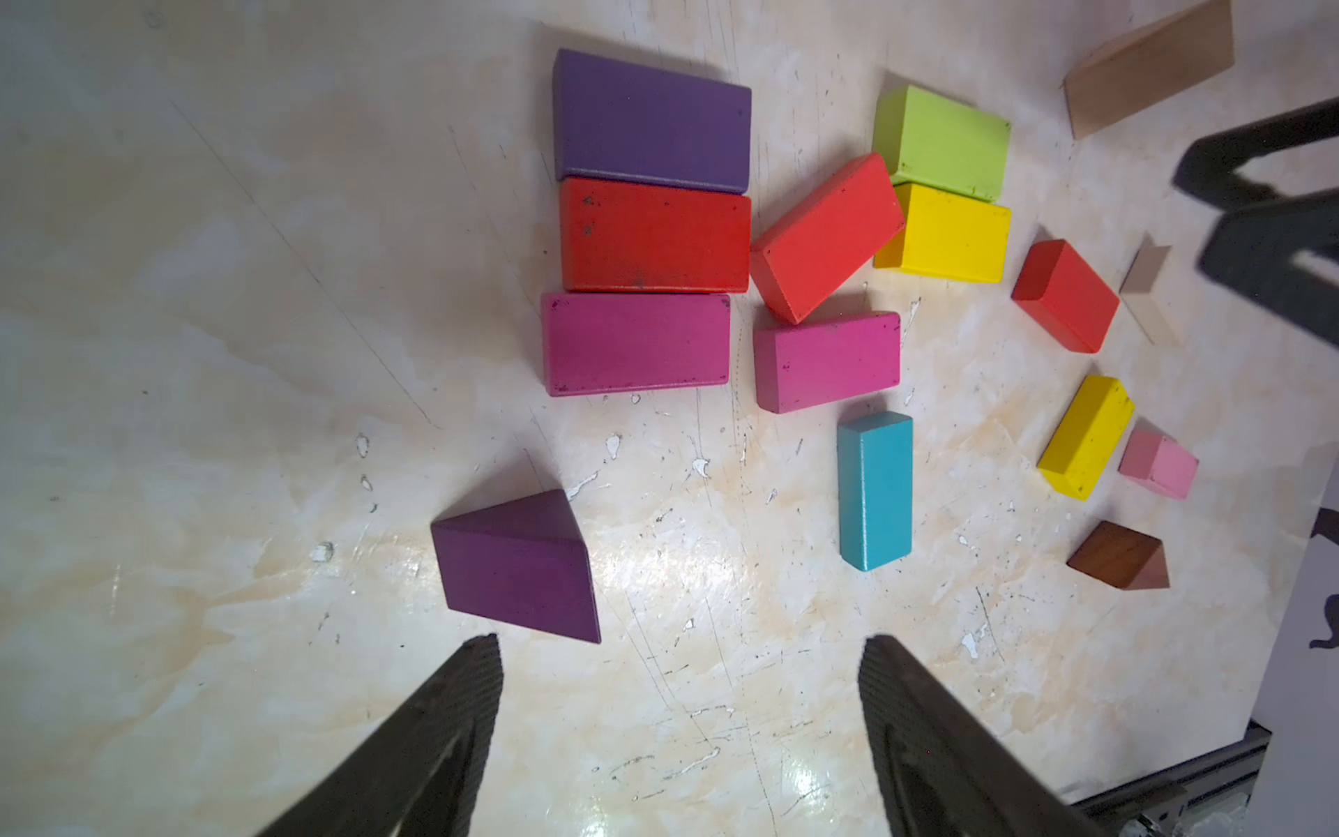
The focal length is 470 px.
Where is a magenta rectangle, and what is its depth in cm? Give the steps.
Pixel: (637, 344)
Edge pixels: (543, 344), (729, 344)
Size in pixels = 729 - 543 = 186 px
True size ~ 6.1 cm
Distance from the camera = focal length * true size / size in pixels = 470 * 6.1 / 186 = 15.4 cm
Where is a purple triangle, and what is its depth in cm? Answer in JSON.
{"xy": [516, 564], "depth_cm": 13.3}
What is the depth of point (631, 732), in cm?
18.9
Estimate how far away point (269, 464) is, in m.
0.128
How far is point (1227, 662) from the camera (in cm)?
44.2
